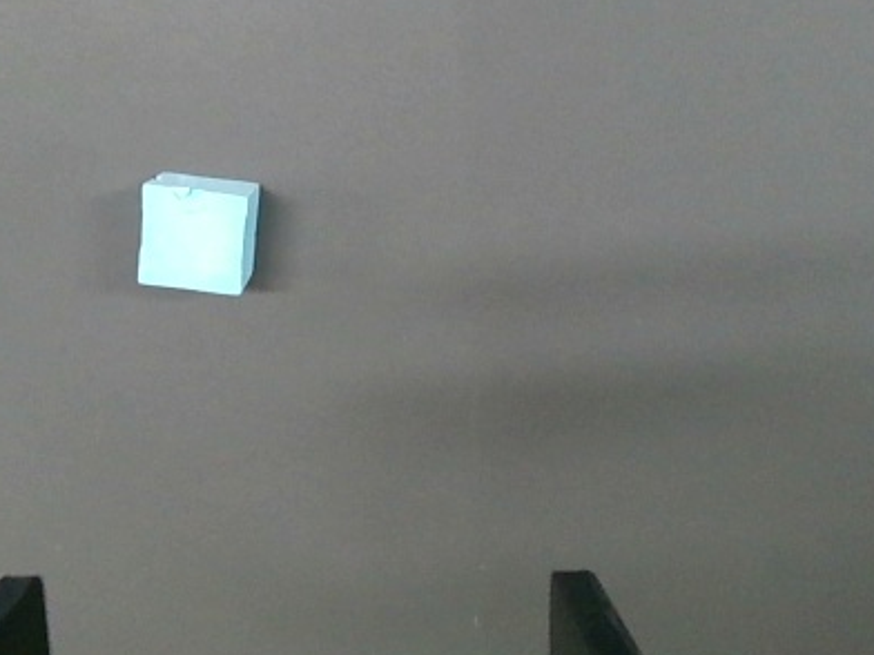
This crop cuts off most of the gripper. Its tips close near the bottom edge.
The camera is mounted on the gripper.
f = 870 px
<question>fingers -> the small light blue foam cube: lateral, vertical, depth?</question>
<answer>3 inches to the left, 3 inches up and 13 inches forward.</answer>
